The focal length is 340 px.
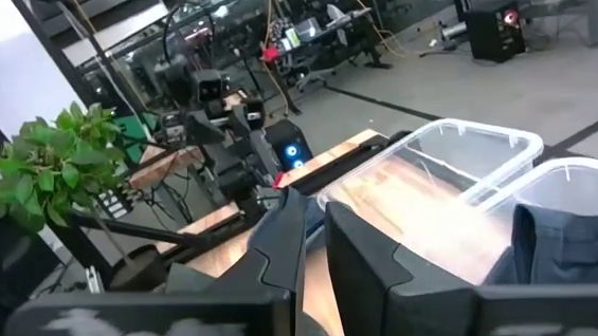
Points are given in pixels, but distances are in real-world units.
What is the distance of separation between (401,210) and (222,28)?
14.760 ft

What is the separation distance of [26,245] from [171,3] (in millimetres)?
3352

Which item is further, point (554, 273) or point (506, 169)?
point (506, 169)

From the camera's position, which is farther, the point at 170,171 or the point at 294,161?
the point at 294,161

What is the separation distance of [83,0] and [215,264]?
4663 mm

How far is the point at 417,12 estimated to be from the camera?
15.182 ft

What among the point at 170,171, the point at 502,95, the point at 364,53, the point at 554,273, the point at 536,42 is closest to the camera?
the point at 554,273

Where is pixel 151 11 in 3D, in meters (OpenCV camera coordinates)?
(-1.958, -2.090, 4.427)

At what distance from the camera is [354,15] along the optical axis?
4511 mm

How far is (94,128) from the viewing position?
1.914 ft

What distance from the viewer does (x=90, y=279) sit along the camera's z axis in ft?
2.41

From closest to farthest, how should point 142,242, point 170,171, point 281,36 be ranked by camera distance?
point 142,242
point 170,171
point 281,36

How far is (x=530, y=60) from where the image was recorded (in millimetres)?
3026

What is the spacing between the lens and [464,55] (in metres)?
3.81

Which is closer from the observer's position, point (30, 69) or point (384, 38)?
point (30, 69)

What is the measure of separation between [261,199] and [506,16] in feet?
10.50

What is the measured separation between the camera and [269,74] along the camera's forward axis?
4685 millimetres

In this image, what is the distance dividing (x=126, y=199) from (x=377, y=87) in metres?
3.10

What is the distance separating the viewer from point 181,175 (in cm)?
259.3

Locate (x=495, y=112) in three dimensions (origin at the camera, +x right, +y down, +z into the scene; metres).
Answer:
(1.438, -0.407, 2.535)

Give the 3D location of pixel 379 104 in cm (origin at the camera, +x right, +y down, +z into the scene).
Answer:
(82.1, -65.8, 353.5)

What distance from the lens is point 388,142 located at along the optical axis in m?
0.85

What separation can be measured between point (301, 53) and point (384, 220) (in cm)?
446.7
